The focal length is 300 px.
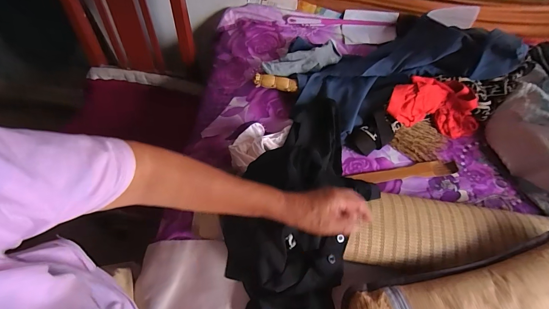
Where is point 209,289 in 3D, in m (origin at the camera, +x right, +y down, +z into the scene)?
(-0.112, 0.231, 0.510)

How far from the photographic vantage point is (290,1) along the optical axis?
0.844 m

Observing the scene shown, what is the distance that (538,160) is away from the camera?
641 millimetres

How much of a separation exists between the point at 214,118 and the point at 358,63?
404 millimetres

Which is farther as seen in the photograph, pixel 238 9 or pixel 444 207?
pixel 238 9

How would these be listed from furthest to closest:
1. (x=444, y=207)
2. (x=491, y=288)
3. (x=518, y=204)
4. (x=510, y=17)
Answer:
(x=510, y=17) → (x=518, y=204) → (x=444, y=207) → (x=491, y=288)

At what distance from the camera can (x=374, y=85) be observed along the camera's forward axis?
2.351 ft

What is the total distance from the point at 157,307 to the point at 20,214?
0.370 m

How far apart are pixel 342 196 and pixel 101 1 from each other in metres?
0.828

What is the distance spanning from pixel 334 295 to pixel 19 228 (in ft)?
1.499

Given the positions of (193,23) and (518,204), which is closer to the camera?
(518,204)

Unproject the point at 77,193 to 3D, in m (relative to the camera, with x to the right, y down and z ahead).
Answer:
(-0.164, 0.033, 0.244)

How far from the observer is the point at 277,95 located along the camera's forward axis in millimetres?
725

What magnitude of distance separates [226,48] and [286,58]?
195 millimetres

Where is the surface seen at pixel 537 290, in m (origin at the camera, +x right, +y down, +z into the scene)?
(0.401, 0.207, 0.467)

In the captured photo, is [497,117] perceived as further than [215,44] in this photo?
No

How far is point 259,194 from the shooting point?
0.381 meters

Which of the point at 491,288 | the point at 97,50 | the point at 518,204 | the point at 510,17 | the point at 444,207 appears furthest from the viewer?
the point at 97,50

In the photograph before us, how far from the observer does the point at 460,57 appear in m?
0.700

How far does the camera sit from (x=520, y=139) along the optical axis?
26.37 inches

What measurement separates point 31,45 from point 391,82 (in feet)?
6.166

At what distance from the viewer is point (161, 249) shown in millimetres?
546

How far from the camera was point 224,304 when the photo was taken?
0.500m
